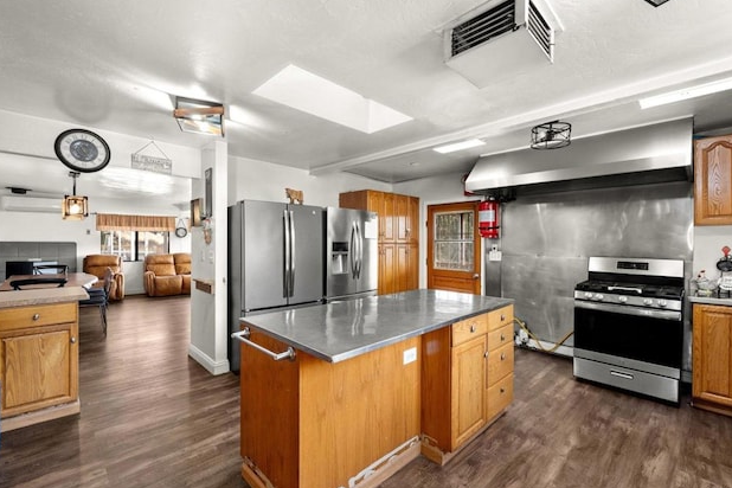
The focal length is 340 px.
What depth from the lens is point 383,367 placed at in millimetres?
1964

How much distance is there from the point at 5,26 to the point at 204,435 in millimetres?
2640

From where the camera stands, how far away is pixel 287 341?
158 cm

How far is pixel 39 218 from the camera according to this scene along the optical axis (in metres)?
7.91

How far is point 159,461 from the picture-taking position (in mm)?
2128

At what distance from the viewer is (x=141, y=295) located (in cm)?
888

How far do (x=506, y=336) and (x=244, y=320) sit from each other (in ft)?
6.27

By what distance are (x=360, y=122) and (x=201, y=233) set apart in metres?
2.22

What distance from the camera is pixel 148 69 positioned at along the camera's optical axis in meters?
2.14

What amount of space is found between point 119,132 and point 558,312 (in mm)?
5144

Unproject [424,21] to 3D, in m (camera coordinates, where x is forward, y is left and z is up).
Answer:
(1.70, -0.29, 1.11)

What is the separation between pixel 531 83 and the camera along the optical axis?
7.76ft

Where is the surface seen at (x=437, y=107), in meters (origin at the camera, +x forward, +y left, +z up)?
(2.74, -0.57, 1.10)

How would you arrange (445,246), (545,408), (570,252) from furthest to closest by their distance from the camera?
(445,246), (570,252), (545,408)

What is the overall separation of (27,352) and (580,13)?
13.5ft

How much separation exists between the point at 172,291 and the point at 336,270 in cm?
651

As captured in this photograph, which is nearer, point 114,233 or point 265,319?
point 265,319

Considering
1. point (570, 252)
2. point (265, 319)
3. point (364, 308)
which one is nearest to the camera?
point (265, 319)

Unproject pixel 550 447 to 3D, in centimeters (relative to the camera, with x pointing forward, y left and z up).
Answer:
(228, -123, -136)

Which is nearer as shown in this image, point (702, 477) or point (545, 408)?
point (702, 477)

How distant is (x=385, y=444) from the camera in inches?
78.1

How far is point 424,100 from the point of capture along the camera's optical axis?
8.56ft

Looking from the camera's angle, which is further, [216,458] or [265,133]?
[265,133]
